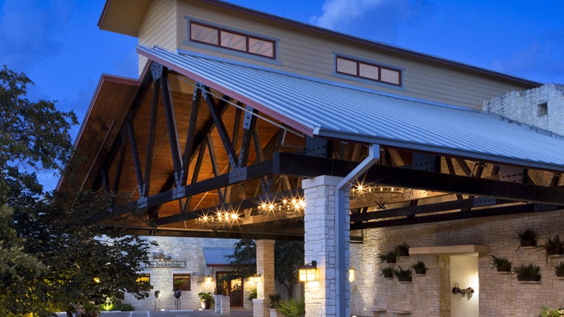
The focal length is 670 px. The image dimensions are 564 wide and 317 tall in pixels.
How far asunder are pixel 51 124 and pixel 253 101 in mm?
5305

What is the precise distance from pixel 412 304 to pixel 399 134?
15.4 meters

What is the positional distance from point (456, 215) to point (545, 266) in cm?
283

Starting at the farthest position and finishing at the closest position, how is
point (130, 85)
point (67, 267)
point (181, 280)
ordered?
point (181, 280) > point (130, 85) > point (67, 267)

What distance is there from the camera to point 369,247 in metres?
27.2

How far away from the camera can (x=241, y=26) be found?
18442 mm

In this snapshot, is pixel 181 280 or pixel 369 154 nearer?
pixel 369 154

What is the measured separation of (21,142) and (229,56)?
6.79 m

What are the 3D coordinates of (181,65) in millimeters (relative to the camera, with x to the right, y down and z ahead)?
(-2005, -1854, 13288)

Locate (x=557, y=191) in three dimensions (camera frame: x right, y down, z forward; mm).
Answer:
(5833, 697, 14647)

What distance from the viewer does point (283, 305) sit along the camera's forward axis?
12.4 metres

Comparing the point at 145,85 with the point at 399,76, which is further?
the point at 399,76

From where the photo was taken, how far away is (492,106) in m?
23.1

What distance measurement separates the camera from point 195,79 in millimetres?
12676

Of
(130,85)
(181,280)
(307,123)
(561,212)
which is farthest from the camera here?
(181,280)

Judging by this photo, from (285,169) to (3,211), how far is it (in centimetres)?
469

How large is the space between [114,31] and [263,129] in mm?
5585

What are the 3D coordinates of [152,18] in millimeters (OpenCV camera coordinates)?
(-3588, -3895, 18477)

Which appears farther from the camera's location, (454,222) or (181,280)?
(181,280)

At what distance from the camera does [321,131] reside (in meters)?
9.70

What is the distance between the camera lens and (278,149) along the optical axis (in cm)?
1396

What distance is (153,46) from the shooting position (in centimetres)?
1752

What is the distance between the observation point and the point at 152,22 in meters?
18.5
